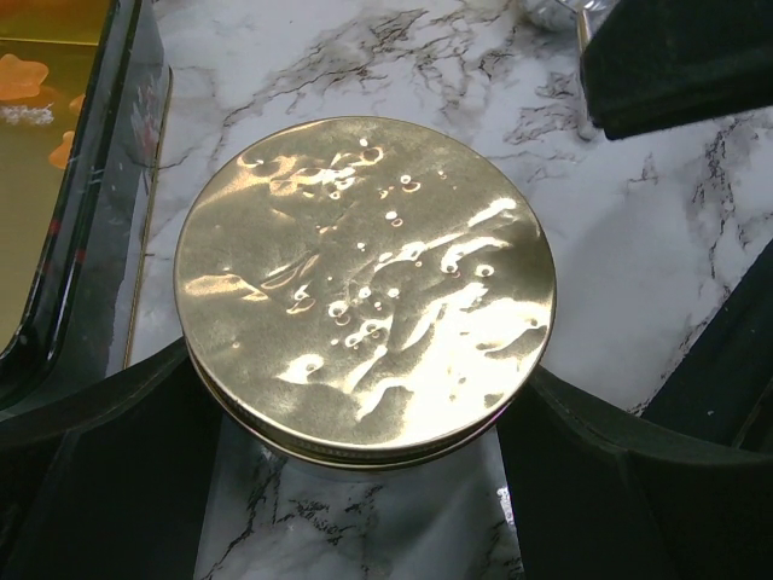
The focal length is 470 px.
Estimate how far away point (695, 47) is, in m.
0.07
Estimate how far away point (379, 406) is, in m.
0.09
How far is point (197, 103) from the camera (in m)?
0.20
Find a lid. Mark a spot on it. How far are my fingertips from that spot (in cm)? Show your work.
Where the fingertips would meet: pixel (369, 355), depth ≈ 14.9 cm
Lid: pixel (362, 284), depth ≈ 9.9 cm
Forward = object depth - fingertip depth = 9.9 - 14.9 = -5.0 cm
Right of the fingertips ≈ 0.1 cm
Down from the fingertips ≈ -2.1 cm
Straight-line distance = √(forward² + right² + down²) = √((-5.0)² + 0.1² + (-2.1)²) = 5.4 cm
